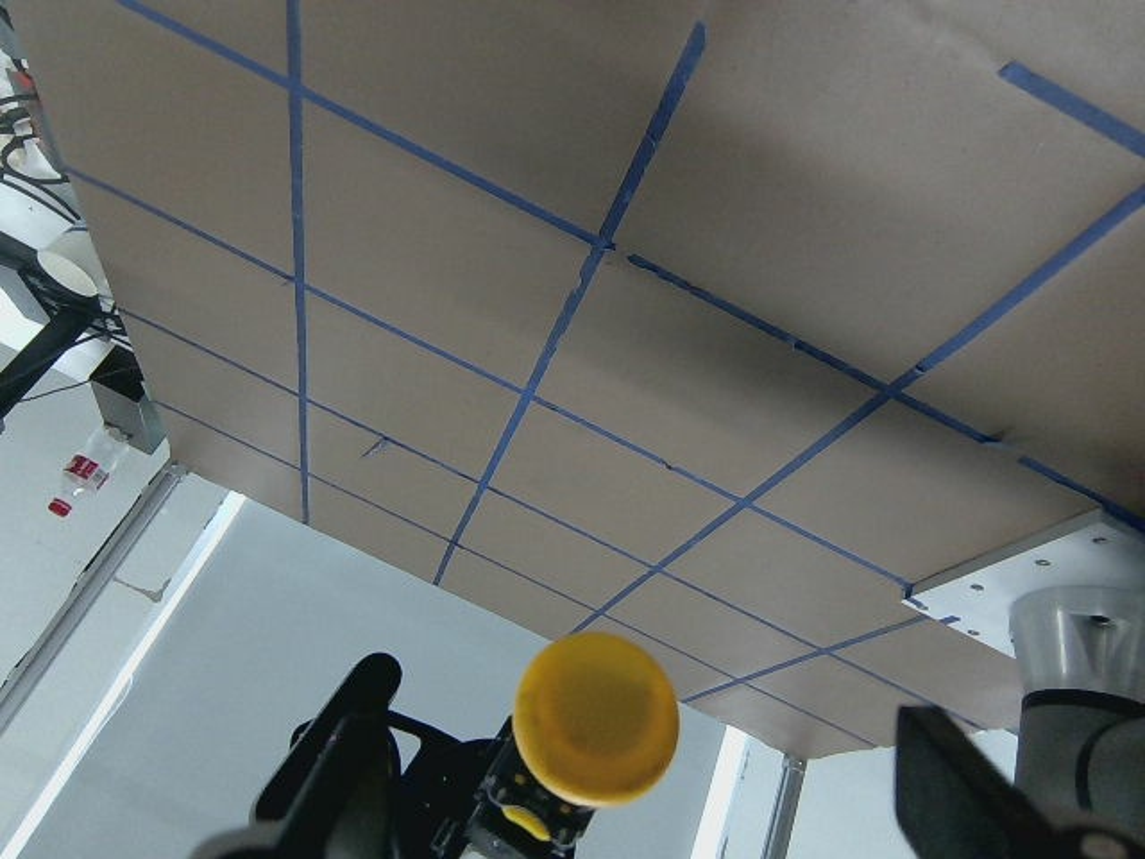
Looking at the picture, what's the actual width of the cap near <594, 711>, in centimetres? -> around 3.9 centimetres
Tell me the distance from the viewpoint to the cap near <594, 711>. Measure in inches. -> around 7.9 inches
